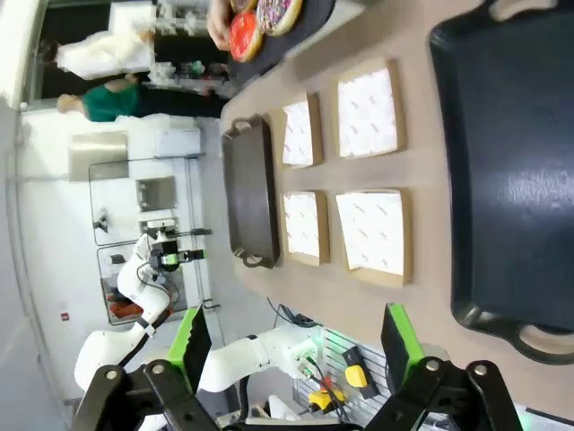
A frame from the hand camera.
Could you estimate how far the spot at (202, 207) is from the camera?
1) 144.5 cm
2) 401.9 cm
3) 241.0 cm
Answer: 2)
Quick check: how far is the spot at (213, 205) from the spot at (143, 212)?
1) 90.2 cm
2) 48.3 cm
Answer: 1)
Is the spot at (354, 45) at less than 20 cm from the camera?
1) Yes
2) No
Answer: 2)
